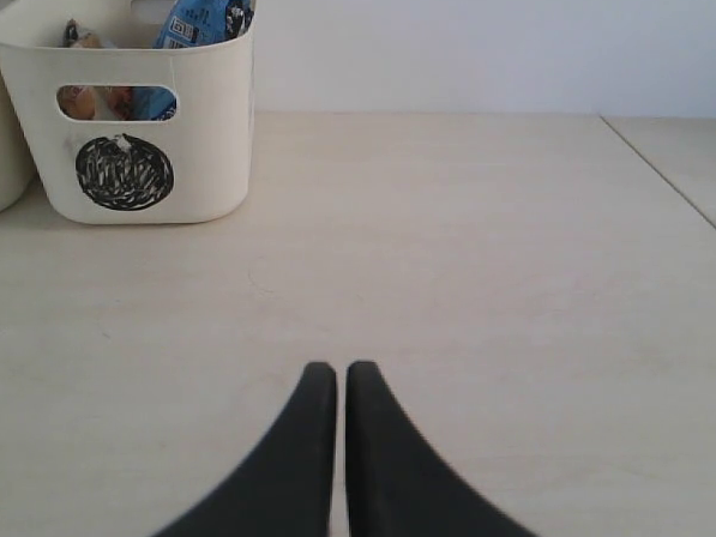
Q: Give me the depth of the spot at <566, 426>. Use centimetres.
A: 33.8 cm
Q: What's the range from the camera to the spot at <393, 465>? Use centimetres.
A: 8.1 cm
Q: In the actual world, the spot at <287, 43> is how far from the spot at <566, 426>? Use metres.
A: 0.463 m
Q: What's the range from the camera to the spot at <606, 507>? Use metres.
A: 0.300 m
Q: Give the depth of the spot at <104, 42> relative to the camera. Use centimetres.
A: 51.4 cm
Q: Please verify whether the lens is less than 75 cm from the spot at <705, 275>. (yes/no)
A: yes
